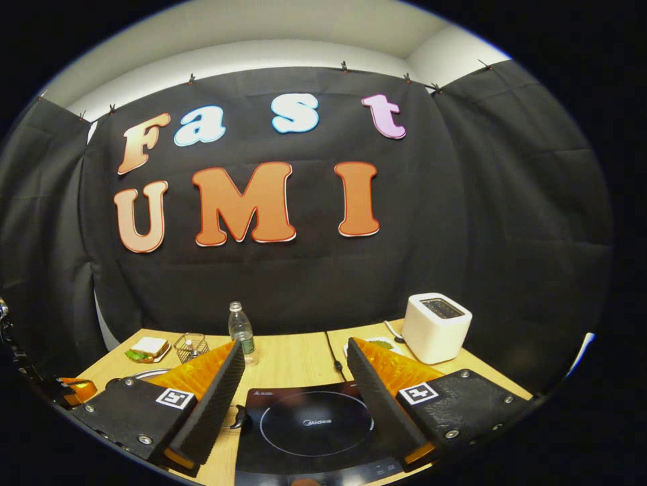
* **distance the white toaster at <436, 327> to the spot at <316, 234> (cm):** 52.8
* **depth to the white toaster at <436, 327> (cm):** 43.6
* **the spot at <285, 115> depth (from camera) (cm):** 71.3
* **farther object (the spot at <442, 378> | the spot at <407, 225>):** spot at <407, 225>
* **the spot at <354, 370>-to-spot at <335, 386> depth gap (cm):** 23.7
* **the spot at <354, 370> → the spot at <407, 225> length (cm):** 80.6
